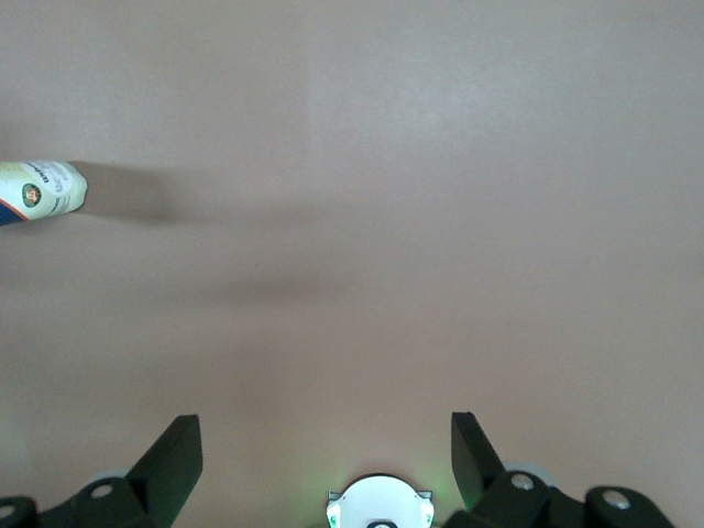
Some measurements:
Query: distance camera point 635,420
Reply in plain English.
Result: In camera coordinates, point 635,420 has a depth of 706 mm.
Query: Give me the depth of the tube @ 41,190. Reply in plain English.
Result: The camera's distance to the tube @ 41,190 comes out to 511 mm.
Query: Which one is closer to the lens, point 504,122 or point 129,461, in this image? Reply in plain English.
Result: Of point 504,122 and point 129,461, the shallower in depth is point 504,122.
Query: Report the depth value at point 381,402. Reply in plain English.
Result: The camera's distance to point 381,402 comes out to 700 mm.
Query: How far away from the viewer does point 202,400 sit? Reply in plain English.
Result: Point 202,400 is at a depth of 703 mm.
